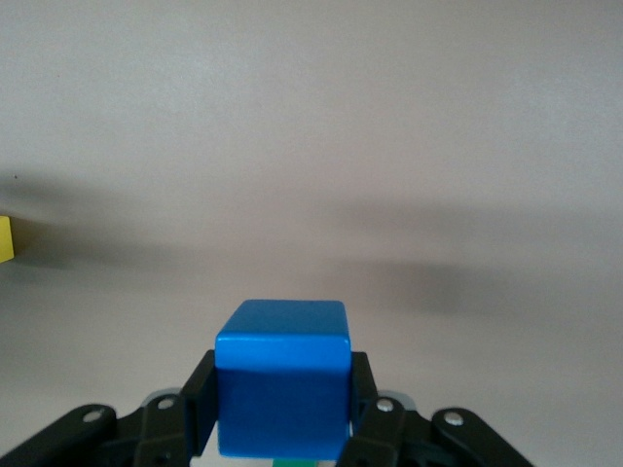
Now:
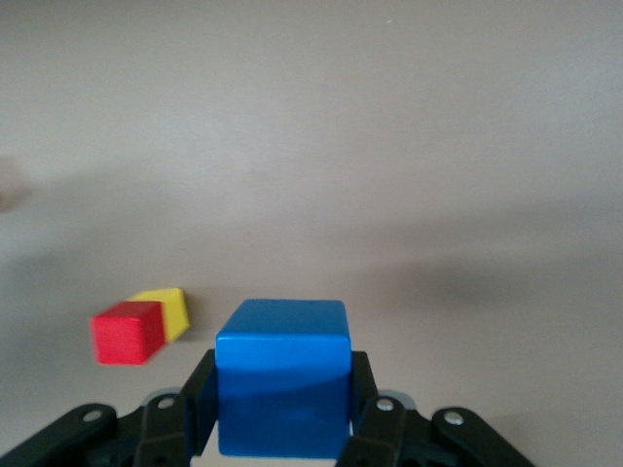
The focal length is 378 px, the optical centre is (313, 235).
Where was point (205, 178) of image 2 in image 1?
[45, 108]
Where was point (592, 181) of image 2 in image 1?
[430, 204]
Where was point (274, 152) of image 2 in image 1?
[121, 98]
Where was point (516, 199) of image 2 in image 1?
[356, 205]
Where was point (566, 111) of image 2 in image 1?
[420, 128]
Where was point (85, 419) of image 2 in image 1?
on the gripper
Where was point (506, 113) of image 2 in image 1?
[363, 116]
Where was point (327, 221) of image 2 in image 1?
[167, 184]
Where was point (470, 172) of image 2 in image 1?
[316, 168]
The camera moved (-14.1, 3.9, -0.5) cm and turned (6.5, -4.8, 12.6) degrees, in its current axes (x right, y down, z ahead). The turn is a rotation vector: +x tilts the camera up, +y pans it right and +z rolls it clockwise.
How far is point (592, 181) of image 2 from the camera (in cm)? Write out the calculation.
Match in image 1: (430, 204)
Lens distortion: small
Corrected for the turn = (430, 204) rotated by (-6.5, 4.8, -12.6) degrees = (459, 218)
Parallax in x = 459 − 592 = -133 px
Pixels from centre = 459 − 313 = 146 px
Depth = (focal length × move right − pixels from centre × move ahead) / parallax = (378 × (-14.1) − 146 × (-0.5)) / (-133) = (-5329.8 − (-73)) / (-133) = -5256.8 / (-133) = 39.5 cm
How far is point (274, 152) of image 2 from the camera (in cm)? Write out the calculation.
Match in image 1: (121, 98)
Lens distortion: small
Corrected for the turn = (121, 98) rotated by (-6.5, 4.8, -12.6) degrees = (145, 187)
Parallax in x = 145 − 274 = -129 px
Pixels from centre = 145 − 313 = -168 px
Depth = (focal length × move right − pixels from centre × move ahead) / parallax = (378 × (-14.1) − (-168) × (-0.5)) / (-129) = (-5329.8 − 84) / (-129) = -5413.8 / (-129) = 42.0 cm
